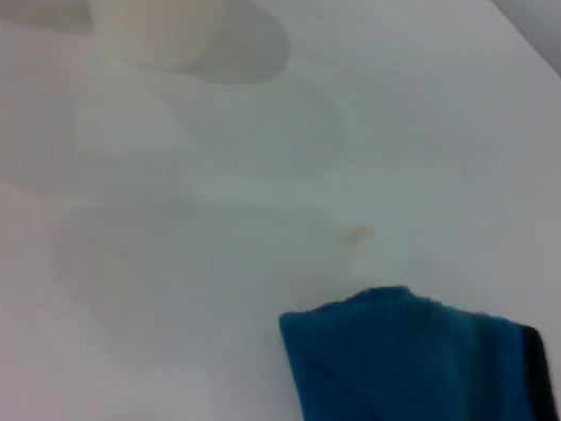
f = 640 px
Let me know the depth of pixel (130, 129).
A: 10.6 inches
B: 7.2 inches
A
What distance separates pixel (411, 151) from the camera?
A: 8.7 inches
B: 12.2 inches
B
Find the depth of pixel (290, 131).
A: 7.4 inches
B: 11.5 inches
B
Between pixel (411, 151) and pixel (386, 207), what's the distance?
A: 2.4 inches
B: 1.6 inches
B
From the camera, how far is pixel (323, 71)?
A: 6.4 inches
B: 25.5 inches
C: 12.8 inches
C
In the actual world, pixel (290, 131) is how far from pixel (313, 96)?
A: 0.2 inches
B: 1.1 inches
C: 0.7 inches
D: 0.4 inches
B
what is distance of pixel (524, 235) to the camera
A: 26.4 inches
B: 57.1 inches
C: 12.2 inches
C
